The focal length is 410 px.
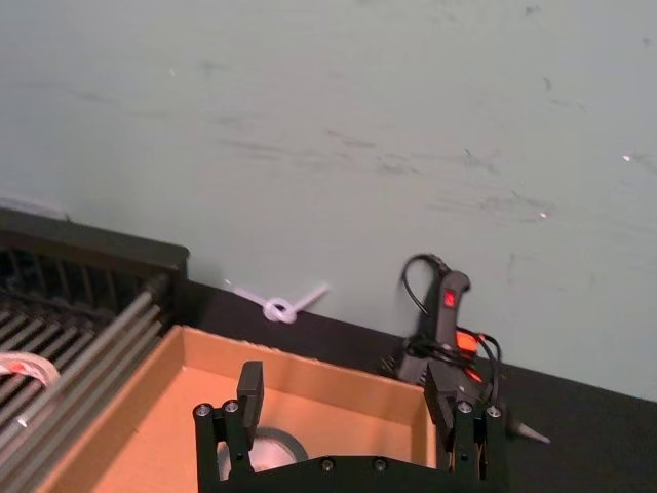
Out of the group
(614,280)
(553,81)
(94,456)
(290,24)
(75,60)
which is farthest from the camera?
(75,60)

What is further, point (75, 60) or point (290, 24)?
point (75, 60)

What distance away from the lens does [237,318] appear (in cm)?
39.1

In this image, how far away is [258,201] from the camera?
36.6 centimetres

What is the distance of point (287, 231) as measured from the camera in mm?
372

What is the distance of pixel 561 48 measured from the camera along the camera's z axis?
250 mm

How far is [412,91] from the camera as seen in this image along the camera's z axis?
0.286 metres

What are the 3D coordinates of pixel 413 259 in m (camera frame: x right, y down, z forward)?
(0.071, 0.006, 0.349)

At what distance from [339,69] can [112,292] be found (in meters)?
0.250

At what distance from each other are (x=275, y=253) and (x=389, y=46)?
204 millimetres

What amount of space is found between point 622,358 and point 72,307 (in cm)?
47.4

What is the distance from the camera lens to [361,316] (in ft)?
1.299

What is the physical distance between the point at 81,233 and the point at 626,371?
47.4cm

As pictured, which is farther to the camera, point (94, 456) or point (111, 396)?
point (111, 396)

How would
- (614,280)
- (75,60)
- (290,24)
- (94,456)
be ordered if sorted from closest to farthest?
(94,456)
(290,24)
(614,280)
(75,60)

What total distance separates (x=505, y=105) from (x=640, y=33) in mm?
79

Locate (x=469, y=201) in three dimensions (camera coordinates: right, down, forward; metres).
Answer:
(0.107, -0.039, 0.312)

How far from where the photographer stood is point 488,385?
30.7 cm

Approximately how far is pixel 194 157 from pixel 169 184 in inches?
1.69

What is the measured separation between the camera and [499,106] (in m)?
0.275

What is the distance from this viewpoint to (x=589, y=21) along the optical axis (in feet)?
0.786

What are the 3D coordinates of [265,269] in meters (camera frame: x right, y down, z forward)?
(-0.065, 0.017, 0.401)

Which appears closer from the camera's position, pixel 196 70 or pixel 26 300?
pixel 196 70
